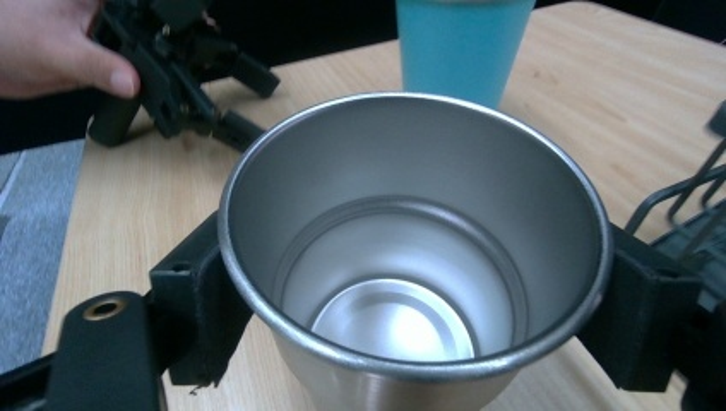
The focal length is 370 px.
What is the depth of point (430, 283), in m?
0.132
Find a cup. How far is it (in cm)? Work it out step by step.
Position in the image: (459, 35)
Opposite edges: (401, 53), (516, 53)
Apparent span = 516 - 401 = 115 px
Actual span ~ 6.7 cm
Depth = focal length * actual span / apparent span = 370 * 6.7 / 115 = 21.6 cm
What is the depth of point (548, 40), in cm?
40.8
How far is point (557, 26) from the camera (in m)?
0.436
